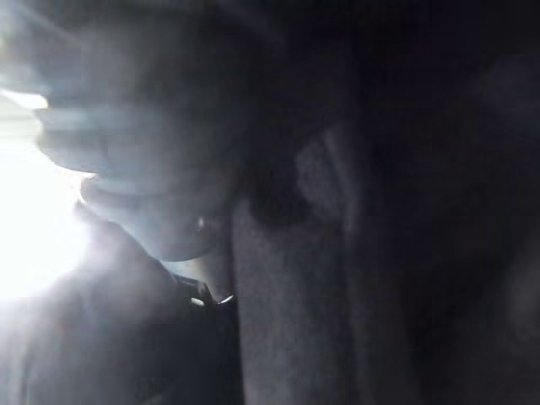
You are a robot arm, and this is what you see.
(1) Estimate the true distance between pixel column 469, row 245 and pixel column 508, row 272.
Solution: about 9 mm
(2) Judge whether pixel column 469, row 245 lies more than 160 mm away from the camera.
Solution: no
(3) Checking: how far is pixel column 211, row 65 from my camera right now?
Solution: about 60 mm
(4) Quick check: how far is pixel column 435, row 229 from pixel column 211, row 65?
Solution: about 69 mm
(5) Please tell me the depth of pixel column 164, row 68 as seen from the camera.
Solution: about 58 mm
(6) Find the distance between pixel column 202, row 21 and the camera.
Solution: about 61 mm
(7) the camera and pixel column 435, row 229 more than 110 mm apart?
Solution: no
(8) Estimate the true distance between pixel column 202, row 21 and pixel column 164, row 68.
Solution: about 15 mm
